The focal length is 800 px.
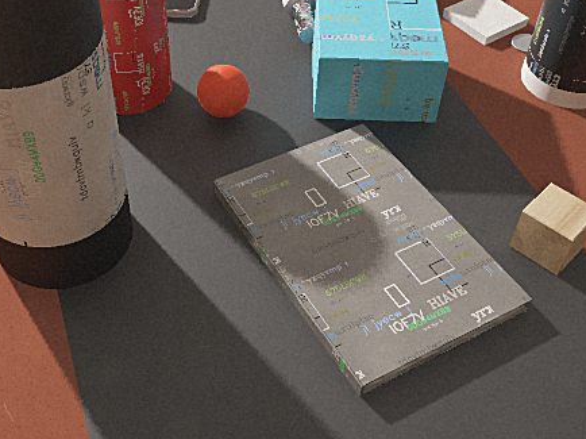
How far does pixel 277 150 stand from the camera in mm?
573

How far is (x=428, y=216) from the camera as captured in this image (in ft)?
1.713

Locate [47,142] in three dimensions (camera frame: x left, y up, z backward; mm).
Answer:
(123, 39, -397)

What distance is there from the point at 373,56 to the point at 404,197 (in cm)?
10.4

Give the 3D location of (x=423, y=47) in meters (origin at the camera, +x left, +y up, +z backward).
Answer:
(-0.091, 0.121, -0.568)

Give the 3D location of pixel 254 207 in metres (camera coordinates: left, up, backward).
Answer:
(0.025, 0.008, -0.520)

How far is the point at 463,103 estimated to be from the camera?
24.29 inches

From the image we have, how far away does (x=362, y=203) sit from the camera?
1.730 feet

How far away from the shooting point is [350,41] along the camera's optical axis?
1.870 feet

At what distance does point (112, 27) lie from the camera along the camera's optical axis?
527mm

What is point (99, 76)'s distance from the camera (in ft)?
1.316

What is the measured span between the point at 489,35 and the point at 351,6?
0.135 meters

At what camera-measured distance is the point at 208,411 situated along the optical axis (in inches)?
17.09

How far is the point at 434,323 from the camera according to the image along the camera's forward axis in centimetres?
46.7
